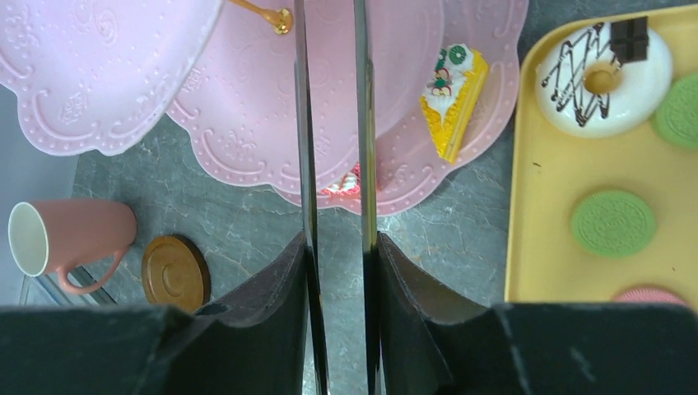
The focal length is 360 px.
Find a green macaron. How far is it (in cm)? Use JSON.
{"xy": [614, 224], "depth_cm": 22.4}
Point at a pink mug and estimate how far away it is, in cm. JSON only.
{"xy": [66, 232], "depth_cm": 37.7}
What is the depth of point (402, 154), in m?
0.287
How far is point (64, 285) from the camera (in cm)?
37.4
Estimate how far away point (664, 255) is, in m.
0.218
